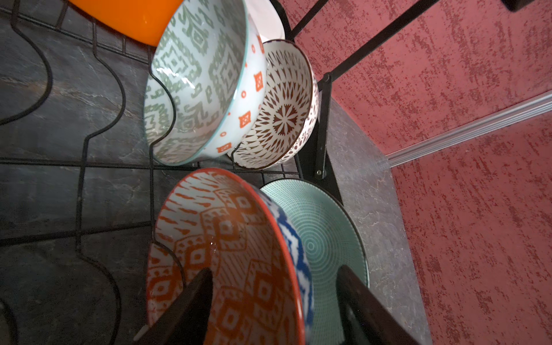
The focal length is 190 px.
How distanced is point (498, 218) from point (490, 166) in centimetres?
13.6

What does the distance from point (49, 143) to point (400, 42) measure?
1.880ft

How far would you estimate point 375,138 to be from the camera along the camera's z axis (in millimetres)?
668

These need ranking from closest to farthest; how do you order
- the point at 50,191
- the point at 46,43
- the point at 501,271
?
1. the point at 50,191
2. the point at 46,43
3. the point at 501,271

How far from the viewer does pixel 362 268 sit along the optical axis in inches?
4.72

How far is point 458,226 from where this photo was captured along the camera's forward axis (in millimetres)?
526

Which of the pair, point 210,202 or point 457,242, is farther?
point 457,242

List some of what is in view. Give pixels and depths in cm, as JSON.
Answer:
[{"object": "pale green bowl", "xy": [323, 239], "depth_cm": 15.2}, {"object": "terracotta bowl", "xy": [223, 239], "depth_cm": 14.7}]

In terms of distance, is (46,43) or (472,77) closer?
(46,43)

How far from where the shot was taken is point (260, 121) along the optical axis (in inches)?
9.06

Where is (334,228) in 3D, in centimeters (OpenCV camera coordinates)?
(4.5, 4.1, 14.0)

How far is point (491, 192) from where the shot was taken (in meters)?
0.51

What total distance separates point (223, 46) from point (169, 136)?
0.09 m

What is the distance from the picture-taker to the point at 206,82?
18.2 cm

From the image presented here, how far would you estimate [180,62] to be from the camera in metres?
0.17

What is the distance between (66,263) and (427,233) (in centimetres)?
74.6

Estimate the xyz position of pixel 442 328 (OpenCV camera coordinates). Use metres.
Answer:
(0.413, 0.368, 0.473)

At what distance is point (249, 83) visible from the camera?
106 millimetres
